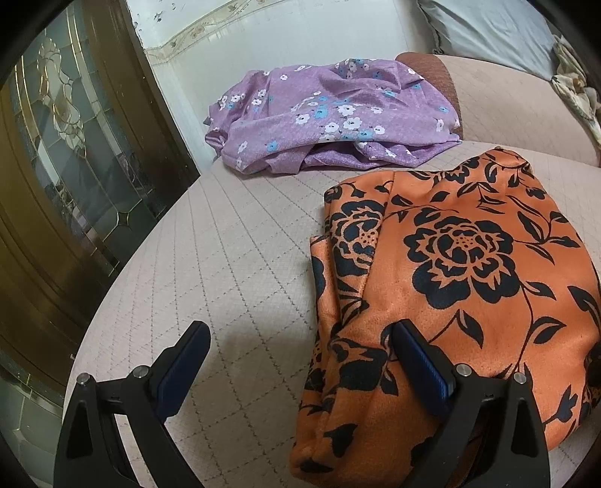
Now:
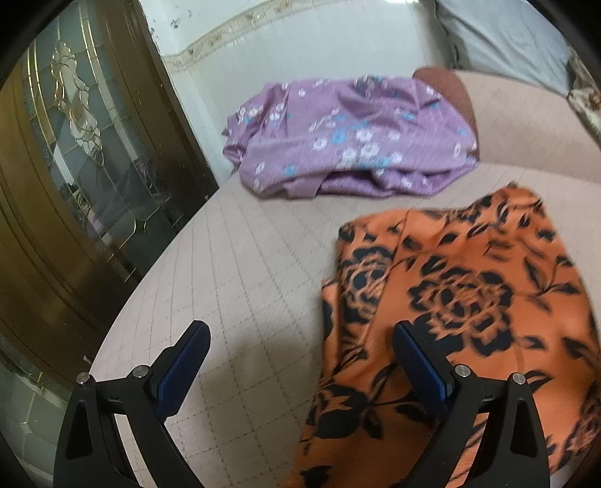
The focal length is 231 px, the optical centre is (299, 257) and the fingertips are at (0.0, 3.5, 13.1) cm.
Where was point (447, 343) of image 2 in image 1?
[452, 290]
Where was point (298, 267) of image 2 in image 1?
[283, 235]
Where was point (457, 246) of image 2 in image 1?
[448, 203]
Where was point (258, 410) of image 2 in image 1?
[247, 384]
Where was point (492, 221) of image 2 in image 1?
[481, 180]
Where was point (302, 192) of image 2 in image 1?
[286, 166]
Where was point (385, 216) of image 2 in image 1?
[372, 175]
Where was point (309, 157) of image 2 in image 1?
[291, 132]
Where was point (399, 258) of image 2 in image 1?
[390, 211]
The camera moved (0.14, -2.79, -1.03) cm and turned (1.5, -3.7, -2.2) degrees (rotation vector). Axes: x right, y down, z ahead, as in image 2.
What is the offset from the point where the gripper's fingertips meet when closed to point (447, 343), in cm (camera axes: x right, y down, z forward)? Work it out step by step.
In image 1: (452, 290)
Lens distortion: too large to triangulate
Estimated depth ≈ 10.2 cm
Right of the camera ≈ 8.1 cm
Down from the camera ≈ 4.7 cm
Offset = (right, down, depth) - fingertips = (8.1, 4.7, 10.2) - (0.0, 3.5, 13.1) = (8.1, 1.2, -2.9) cm
Would the fingertips close on that exact spot? no
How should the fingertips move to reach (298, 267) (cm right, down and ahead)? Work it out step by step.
In image 1: (283, 235)
Lens distortion: small
Without the rotation = (283, 235) rotated by (-1.5, 3.7, 2.2) degrees = (299, 241)
Parallax in y = 241 - 267 = -26 px
Pixels from centre = 241 - 257 = -16 px
Depth = (focal length × move down - pixels from centre × move ahead) / parallax = (231 × (-2.79) - (-16) × (-1.03)) / (-26) = (-644.49 - 16.48) / (-26) = -660.97 / (-26) = 25.4 cm
Right of the camera = (x - centre x) × depth / focal length = (298 - 299) × 25.4 / 231 = -0.1 cm
Down from the camera = (y - centre y) × depth / focal length = (267 - 257) × 25.4 / 231 = 1.1 cm
Offset = (right, down, depth) - fingertips = (-0.1, 1.1, 25.4) - (0.0, 3.5, 13.1) = (-0.1, -2.4, 12.3) cm
Would the fingertips close on that exact spot? no
